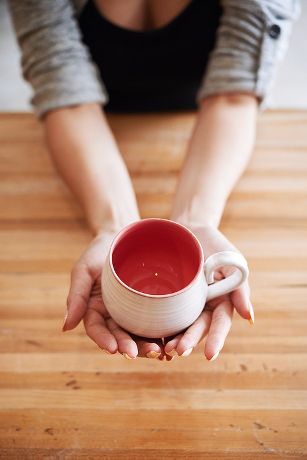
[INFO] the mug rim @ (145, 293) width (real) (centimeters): 8.1
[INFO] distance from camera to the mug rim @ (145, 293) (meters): 0.363
